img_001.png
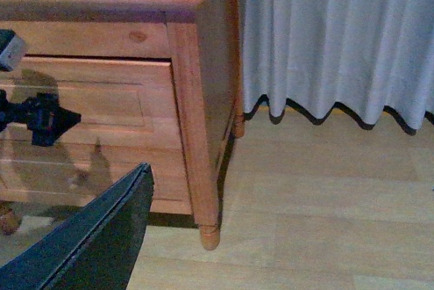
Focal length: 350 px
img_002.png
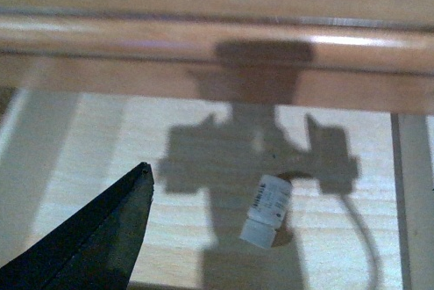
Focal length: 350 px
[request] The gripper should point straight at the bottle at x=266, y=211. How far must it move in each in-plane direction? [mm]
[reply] Left 7 mm / down 168 mm.
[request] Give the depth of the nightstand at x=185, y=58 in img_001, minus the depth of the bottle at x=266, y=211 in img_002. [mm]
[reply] 156 mm.
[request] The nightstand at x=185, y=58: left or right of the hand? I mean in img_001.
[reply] Left.
